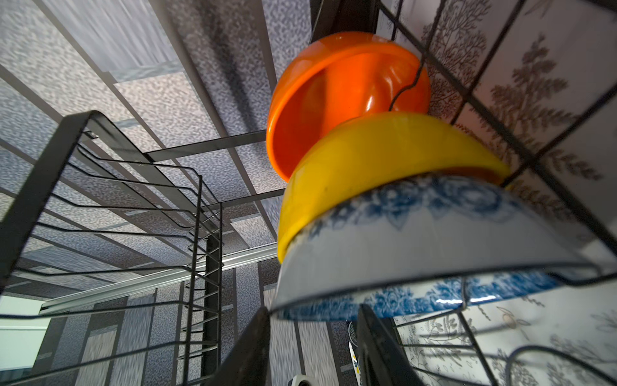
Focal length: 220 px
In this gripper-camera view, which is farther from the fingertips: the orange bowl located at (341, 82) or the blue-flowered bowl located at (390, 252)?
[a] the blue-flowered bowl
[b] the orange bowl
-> b
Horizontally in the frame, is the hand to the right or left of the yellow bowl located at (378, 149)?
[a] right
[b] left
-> b
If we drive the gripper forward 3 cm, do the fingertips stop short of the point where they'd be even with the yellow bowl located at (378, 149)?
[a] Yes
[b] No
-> b
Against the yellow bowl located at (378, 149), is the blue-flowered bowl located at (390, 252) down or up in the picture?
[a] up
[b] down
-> b
